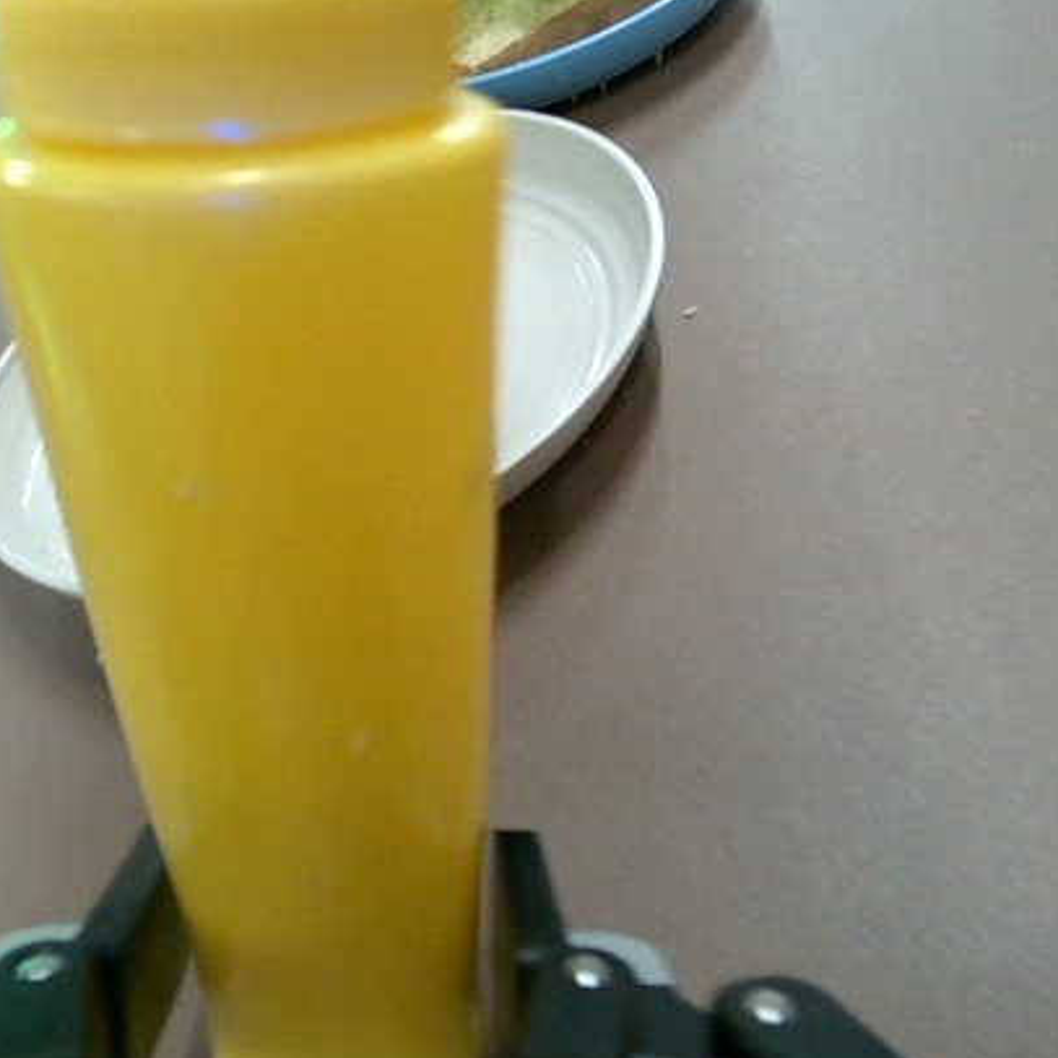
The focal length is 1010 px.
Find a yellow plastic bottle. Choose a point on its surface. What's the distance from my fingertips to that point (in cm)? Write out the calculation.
Where the fingertips would meet: pixel (345, 882), depth: about 16.4 cm
Yellow plastic bottle: pixel (235, 180), depth: about 7.4 cm
Forward = object depth - fingertip depth = 7.4 - 16.4 = -9.0 cm
Right of the fingertips: about -0.2 cm
Down from the fingertips: about -8.5 cm
Total distance = sqrt(forward^2 + right^2 + down^2) = sqrt((-9.0)^2 + (-0.2)^2 + (-8.5)^2) = 12.4 cm
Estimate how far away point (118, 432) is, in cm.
8.3
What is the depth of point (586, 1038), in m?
0.100
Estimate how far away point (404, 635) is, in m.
0.097
